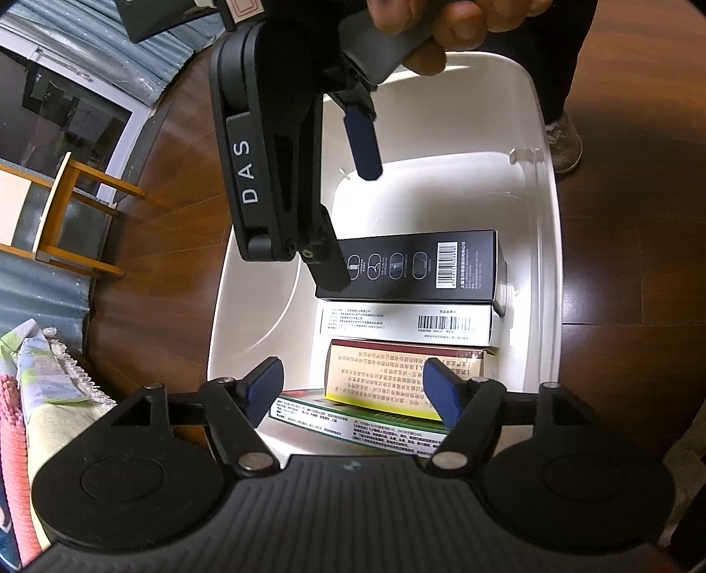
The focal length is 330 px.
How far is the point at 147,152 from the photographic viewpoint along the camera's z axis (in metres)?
1.290

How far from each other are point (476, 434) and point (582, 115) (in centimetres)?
52.3

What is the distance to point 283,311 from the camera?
0.310 meters

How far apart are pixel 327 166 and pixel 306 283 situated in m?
0.127

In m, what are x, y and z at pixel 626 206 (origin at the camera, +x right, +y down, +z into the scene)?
(0.358, -0.106, 0.315)

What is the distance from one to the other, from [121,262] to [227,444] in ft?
4.732

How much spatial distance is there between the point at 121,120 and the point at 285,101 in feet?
7.218

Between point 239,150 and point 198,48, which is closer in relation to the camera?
point 239,150

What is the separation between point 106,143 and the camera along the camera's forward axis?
4.678ft

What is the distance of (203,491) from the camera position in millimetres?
48

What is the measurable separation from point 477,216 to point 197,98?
138.2 cm

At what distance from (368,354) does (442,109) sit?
203 mm

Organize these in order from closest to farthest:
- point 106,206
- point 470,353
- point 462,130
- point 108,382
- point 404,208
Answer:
point 470,353 → point 462,130 → point 404,208 → point 108,382 → point 106,206

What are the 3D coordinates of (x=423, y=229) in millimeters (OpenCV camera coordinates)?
(62, -51, 292)

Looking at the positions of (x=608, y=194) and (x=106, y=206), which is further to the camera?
(x=106, y=206)

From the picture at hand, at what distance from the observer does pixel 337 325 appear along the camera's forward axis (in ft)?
0.723

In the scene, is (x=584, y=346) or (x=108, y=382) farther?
(x=108, y=382)

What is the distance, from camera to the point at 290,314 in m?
0.316

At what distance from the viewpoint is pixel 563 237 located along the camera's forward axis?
1.179 ft

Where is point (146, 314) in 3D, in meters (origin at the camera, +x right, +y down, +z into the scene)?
(-0.660, 0.090, 0.889)

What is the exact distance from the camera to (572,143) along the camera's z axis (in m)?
0.341

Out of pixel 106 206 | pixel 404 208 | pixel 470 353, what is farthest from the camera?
pixel 106 206

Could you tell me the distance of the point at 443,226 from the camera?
11.13 inches
